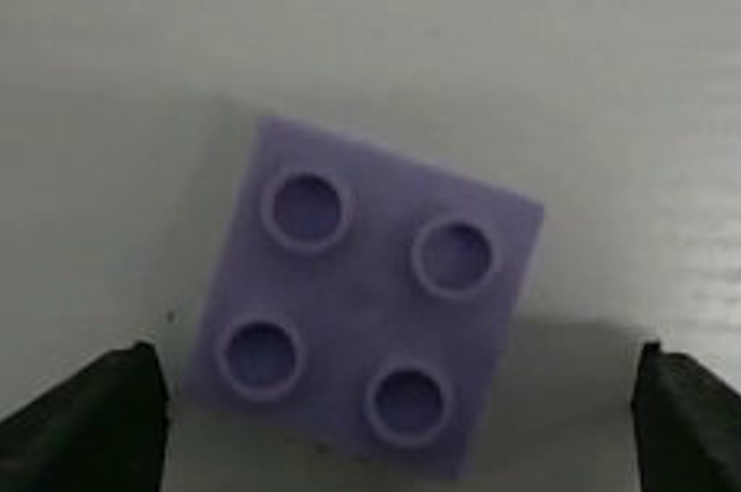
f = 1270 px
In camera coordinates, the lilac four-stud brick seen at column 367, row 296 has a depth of 14cm.
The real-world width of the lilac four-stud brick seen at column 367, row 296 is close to 3cm.
